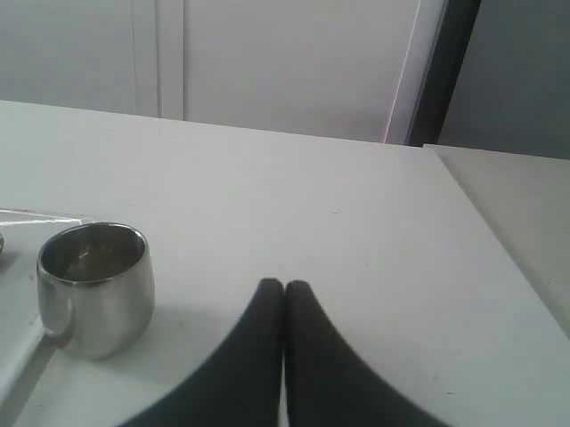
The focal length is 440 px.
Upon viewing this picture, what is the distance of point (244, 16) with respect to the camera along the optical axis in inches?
32.10

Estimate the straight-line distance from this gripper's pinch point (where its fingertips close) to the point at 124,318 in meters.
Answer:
0.22

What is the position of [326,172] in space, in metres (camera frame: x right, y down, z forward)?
(0.062, -0.031, 0.640)

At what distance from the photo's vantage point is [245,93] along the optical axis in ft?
2.89

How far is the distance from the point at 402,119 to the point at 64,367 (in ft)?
2.38

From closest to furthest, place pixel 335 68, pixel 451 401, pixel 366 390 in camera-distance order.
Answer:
pixel 366 390 < pixel 451 401 < pixel 335 68

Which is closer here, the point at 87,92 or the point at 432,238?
the point at 432,238

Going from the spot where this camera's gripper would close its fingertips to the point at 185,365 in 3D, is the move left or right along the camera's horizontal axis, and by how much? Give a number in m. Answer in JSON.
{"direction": "left", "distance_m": 0.072}

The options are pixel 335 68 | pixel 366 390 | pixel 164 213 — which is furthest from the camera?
pixel 335 68

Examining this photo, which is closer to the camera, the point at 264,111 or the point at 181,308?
the point at 181,308

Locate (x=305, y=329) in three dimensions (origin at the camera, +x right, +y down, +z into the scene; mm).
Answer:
(4, 26, 85)

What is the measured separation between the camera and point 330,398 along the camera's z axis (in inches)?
2.43

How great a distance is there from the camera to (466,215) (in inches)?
22.26

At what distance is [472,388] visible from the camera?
336 mm

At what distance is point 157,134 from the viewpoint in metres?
0.70

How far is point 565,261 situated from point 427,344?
24.6cm

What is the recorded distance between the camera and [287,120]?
0.90 meters

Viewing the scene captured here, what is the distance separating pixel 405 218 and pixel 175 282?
0.29m

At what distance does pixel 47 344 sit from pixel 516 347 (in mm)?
375

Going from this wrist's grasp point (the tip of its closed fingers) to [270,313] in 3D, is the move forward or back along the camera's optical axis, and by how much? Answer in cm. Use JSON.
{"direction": "back", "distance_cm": 2.8}

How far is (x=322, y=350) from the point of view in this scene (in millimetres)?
77

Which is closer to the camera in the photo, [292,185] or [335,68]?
[292,185]

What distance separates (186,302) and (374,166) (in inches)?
15.29

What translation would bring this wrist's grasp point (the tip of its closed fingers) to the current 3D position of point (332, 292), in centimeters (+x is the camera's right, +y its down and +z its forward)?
(4.7, 6.3, 30.1)

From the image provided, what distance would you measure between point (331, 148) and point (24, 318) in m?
0.50

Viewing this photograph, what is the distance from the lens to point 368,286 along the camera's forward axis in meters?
0.43

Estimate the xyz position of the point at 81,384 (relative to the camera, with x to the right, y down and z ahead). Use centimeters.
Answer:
(-14.0, 13.2, 30.6)
